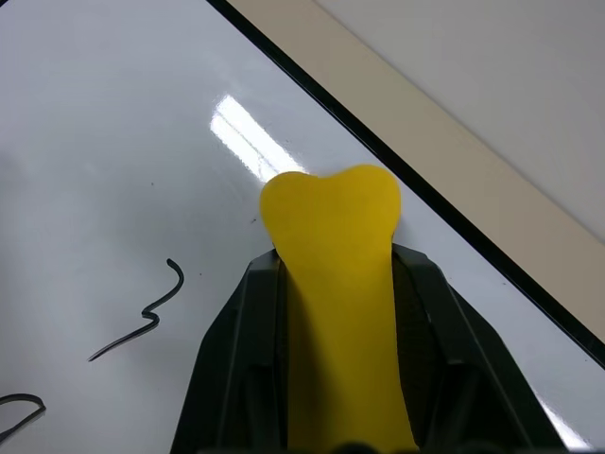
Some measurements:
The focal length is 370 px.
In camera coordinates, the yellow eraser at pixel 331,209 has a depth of 3.6 in.
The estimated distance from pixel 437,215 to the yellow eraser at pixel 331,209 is 1.4 in.
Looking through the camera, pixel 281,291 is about 3.1 in away.
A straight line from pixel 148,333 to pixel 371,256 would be 2.8 in long.
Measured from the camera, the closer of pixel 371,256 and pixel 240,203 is pixel 371,256.
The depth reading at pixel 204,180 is 4.8 in.
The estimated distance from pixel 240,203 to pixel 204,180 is 0.6 in.
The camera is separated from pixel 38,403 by 4.3 in.
